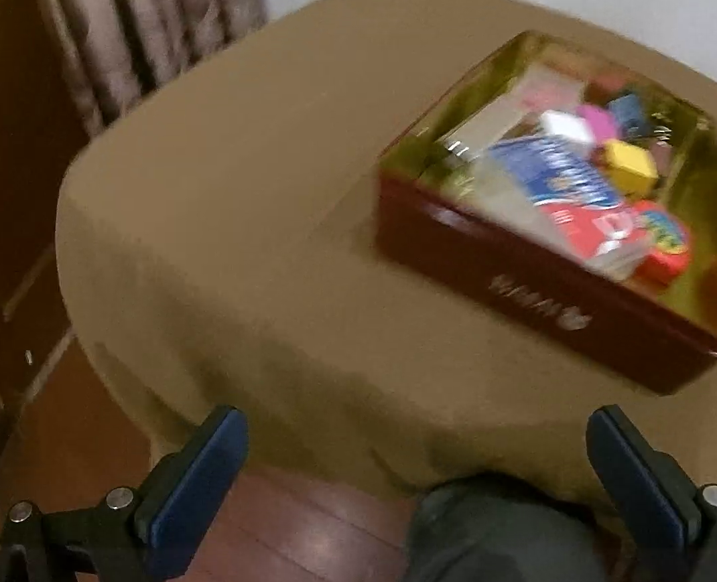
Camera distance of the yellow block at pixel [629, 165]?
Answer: 19 cm
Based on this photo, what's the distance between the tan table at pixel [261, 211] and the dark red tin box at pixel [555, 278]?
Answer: 15 cm
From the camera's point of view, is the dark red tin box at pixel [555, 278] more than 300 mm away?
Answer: no
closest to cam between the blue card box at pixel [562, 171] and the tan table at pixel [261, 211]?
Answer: the blue card box
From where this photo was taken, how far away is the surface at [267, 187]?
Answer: 23 cm
